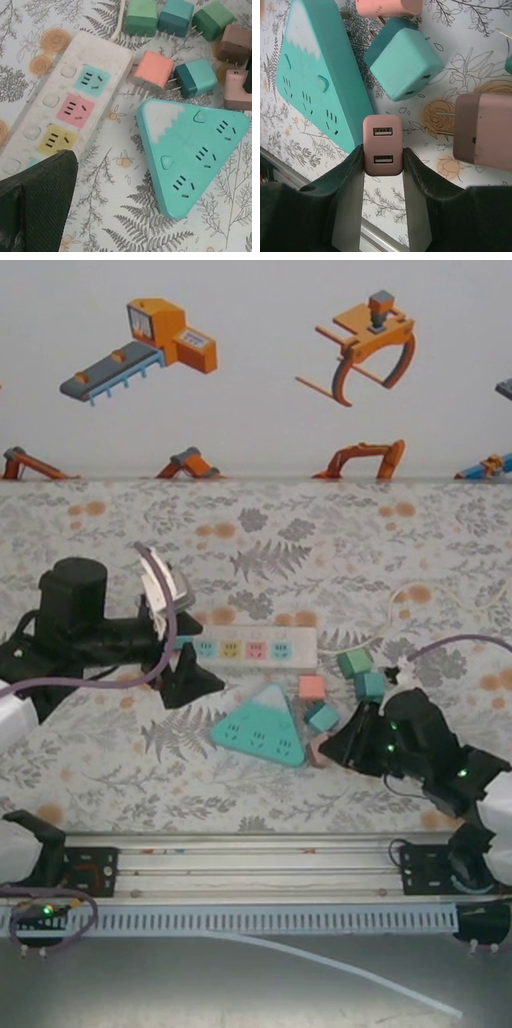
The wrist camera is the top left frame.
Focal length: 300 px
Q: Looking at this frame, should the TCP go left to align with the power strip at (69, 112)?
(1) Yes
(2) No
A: 1
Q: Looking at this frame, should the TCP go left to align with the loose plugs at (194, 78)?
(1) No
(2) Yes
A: 1
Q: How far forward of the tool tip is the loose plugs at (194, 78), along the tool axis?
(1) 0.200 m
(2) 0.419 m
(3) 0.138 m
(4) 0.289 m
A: 1
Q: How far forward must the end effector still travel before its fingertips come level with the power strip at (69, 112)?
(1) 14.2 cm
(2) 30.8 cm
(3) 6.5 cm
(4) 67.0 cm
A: 1
